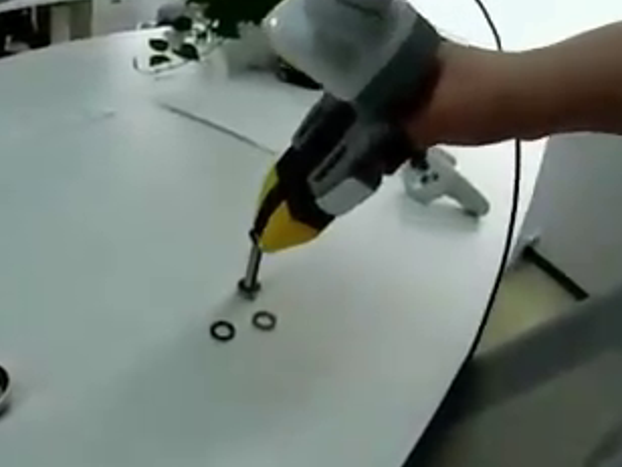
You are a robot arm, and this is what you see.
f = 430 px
**Question:** For the point at <356, 221> and the threaded stud @ <251, 269>, whose distance to the camera is larger?
a) the threaded stud @ <251, 269>
b) the point at <356, 221>
**Answer:** b

**Question:** Depth reading at the point at <352, 465>?
a) 25 cm
b) 49 cm
**Answer:** a

**Question:** What distance is there between the threaded stud @ <251, 269> and the point at <356, 221>?
a) 19 cm
b) 7 cm
c) 11 cm
d) 4 cm
**Answer:** a

